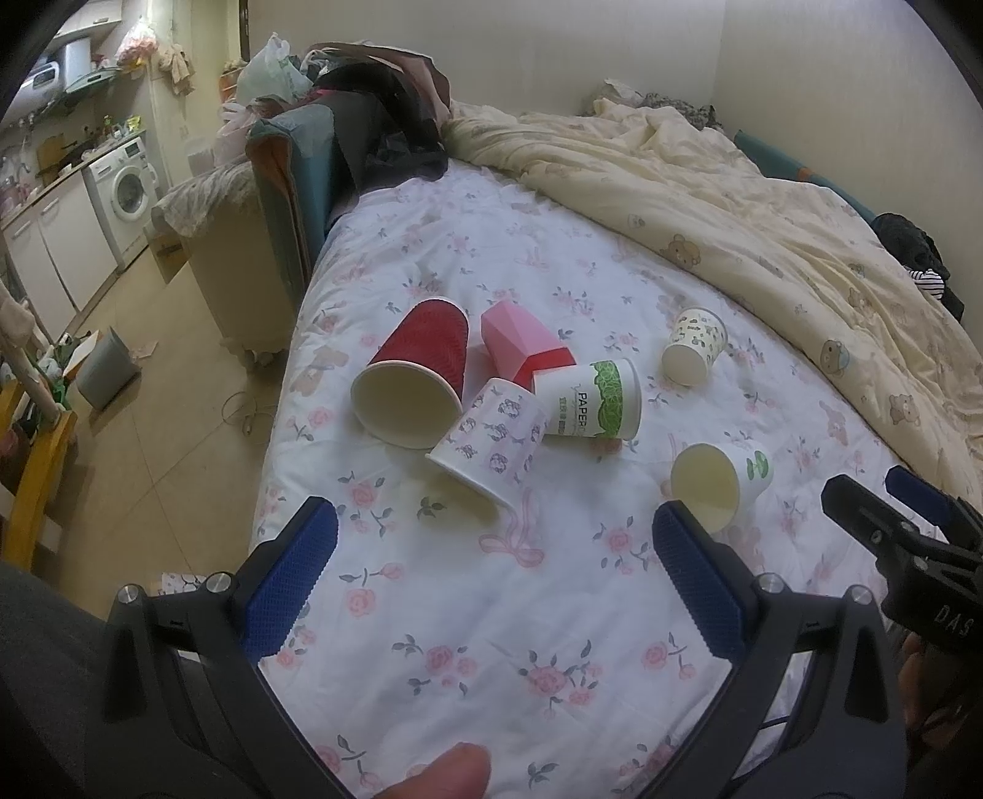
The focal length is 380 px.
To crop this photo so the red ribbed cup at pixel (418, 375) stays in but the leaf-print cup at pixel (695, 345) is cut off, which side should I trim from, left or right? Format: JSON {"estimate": "right"}
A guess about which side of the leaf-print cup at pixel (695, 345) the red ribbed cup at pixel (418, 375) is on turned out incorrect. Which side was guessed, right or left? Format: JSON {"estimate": "right"}
